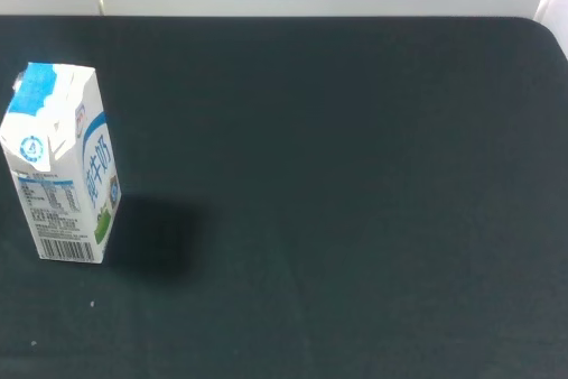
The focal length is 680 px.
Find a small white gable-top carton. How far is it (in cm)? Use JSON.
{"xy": [57, 164], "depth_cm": 37.8}
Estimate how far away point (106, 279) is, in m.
0.445
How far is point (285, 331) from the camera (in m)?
0.425
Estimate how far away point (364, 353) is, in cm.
41.8
